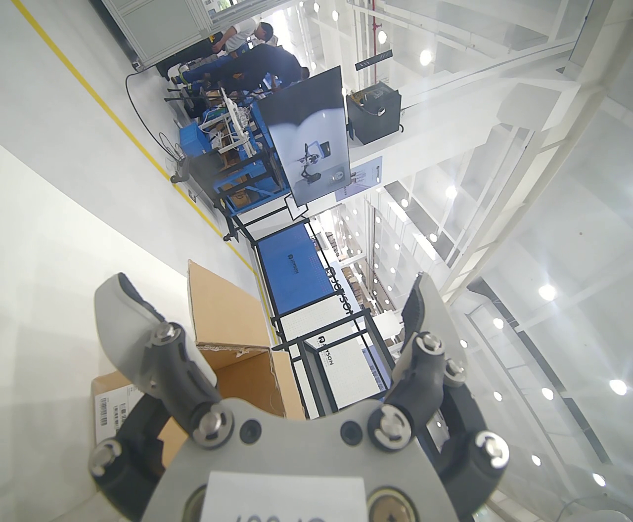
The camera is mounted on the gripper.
Q: Of the spot at (419, 160) and the box seen at (232, 321), which is a longer way from the camera? Tell me briefly.
A: The farther one is the spot at (419, 160).
Q: The spot at (440, 121) and the spot at (64, 121): which one is nearer to the camera? Tell me briefly.
A: The closer one is the spot at (64, 121).
Q: Let me know the depth of the spot at (83, 112). No need to be exact. Tell me briefly.
A: Its depth is about 1.4 m.
Q: How far is the spot at (440, 121) located from the box seen at (232, 321)? No need to be exact. Tell me briefly.
A: ~4.4 m
Q: Which is closer to where the photo was taken from, the spot at (373, 270) or the spot at (52, 215)? Tell me briefly.
A: The spot at (52, 215) is closest.
Q: Taking depth into account, what's the distance between the spot at (64, 121) and the spot at (52, 215)? No need to be exact. Tell me briefly.
A: Approximately 1.5 m.
Q: Please report the distance between the lens and the spot at (361, 160). No need to be exact. Tell me briefly.
A: It's about 3.5 m away.
